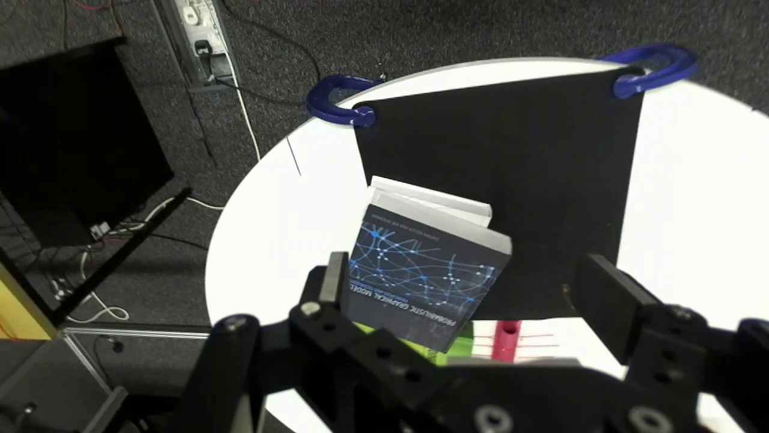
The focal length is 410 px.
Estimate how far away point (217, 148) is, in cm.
149.8
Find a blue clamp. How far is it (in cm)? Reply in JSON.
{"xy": [631, 85], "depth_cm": 48.7}
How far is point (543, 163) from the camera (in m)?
0.572
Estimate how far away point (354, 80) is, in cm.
66.4
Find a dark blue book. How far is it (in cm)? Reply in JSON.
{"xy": [428, 257], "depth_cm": 58.6}
